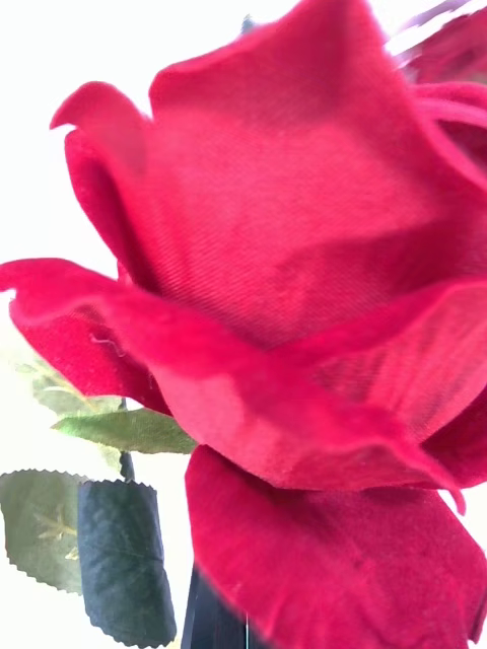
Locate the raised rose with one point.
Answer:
[295,305]

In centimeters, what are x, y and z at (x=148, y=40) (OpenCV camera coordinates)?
(-7.5, -23.8, 32.9)

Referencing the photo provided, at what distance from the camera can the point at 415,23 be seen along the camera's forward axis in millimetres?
277

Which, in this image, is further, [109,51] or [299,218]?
[109,51]

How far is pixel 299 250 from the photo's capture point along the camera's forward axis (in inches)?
2.40

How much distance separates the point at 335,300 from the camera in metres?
0.064

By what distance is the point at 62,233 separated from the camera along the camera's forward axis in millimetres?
332

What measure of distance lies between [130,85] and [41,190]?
0.376 ft

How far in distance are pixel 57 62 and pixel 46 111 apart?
4.2 centimetres

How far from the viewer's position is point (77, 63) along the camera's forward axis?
0.329 metres

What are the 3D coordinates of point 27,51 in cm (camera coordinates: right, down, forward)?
(-17.6, -23.0, 32.9)

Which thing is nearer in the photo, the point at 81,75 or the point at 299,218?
the point at 299,218

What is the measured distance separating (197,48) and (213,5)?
0.038m

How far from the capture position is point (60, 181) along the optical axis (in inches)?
13.06

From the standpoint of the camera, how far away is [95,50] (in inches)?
12.95

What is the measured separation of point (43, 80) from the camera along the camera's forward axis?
1.081 feet
